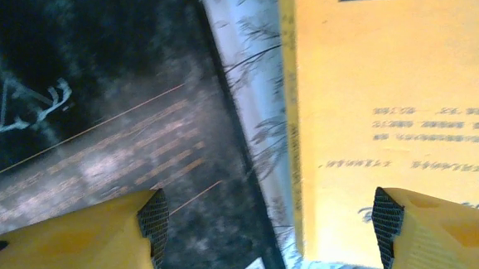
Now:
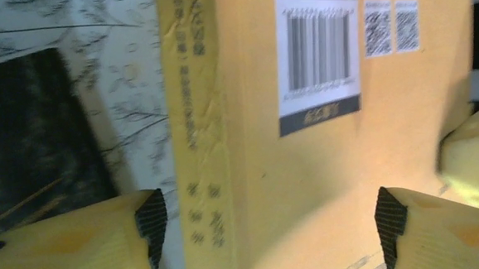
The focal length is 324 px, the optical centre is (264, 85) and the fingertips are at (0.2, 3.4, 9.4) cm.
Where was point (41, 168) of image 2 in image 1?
[167, 71]
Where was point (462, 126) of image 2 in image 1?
out of view
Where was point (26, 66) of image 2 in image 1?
out of view
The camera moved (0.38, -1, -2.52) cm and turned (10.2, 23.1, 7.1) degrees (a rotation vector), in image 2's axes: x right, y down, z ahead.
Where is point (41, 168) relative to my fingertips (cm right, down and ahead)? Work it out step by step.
In image 1: (167, 71)
Lens distortion: small
Corrected for the turn = (167, 71) rotated by (-10.2, -23.1, -7.1) degrees = (-6, 158)
Parallax in x = -6 - 41 = -47 px
Pixels from centre = -6 - 264 = -270 px
Depth = (focal length × move right - pixels from centre × move ahead) / parallax = (324 × 0.38 - (-270) × (-2.52)) / (-47) = (123.12 - 680.4) / (-47) = -557.28 / (-47) = 11.9 cm
Right of the camera = (x - centre x) × depth / focal length = (41 - 264) × 11.9 / 324 = -8.2 cm
Down from the camera = (y - centre y) × depth / focal length = (168 - 85) × 11.9 / 324 = 3.0 cm
Offset = (right, down, depth) - fingertips = (-8.2, 3.0, 11.9) - (0.2, 3.4, 9.4) = (-8.4, -0.4, 2.5) cm
If I closed now, would that point be between the fingertips? no
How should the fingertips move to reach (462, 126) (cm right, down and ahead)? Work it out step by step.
In image 1: out of view, so can't triangulate
Depth ≈ 14.3 cm
Right of the camera = (x - centre x) × depth / focal length = (462 - 264) × 14.3 / 324 = 8.7 cm
Down from the camera = (y - centre y) × depth / focal length = (126 - 85) × 14.3 / 324 = 1.8 cm
Offset = (right, down, depth) - fingertips = (8.7, 1.8, 14.3) - (0.2, 3.4, 9.4) = (8.5, -1.6, 4.9) cm
If I closed now, would that point be between the fingertips? no
